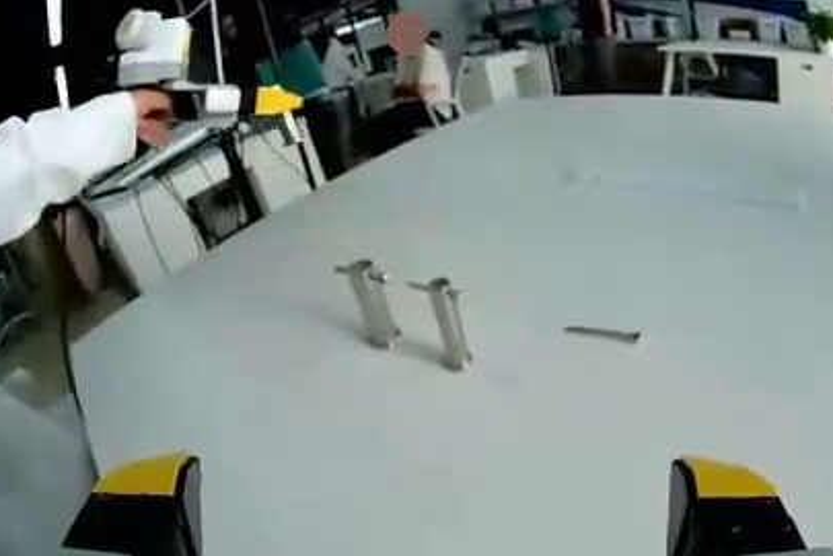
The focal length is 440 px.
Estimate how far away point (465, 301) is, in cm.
34.5
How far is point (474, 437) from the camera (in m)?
0.227
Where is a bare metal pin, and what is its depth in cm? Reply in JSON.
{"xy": [367, 281], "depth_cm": 29.3}
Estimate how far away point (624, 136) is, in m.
0.629
